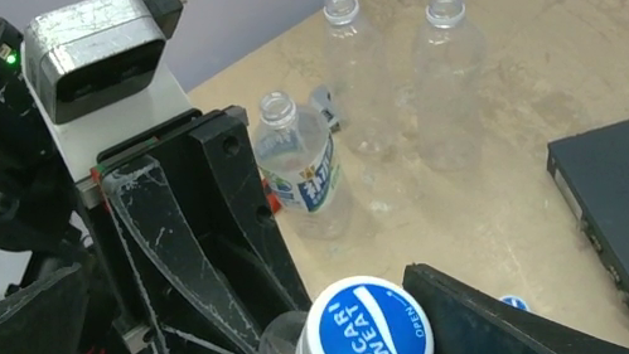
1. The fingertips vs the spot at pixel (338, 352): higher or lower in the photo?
higher
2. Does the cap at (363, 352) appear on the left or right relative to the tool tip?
right
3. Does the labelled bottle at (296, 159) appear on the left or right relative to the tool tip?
right
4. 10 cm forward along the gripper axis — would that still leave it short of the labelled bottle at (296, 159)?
yes
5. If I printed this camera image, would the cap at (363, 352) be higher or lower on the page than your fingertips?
lower
